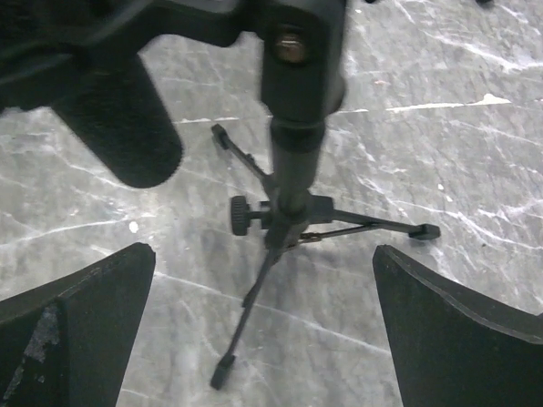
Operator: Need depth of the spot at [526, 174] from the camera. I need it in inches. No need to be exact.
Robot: 12
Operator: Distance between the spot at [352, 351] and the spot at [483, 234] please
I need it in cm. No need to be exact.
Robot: 13
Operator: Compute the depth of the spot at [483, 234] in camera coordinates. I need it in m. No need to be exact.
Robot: 0.28
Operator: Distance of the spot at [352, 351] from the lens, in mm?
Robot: 256
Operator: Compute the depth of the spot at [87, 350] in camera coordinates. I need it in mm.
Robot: 101
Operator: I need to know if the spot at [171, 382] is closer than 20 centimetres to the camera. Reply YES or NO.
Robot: NO
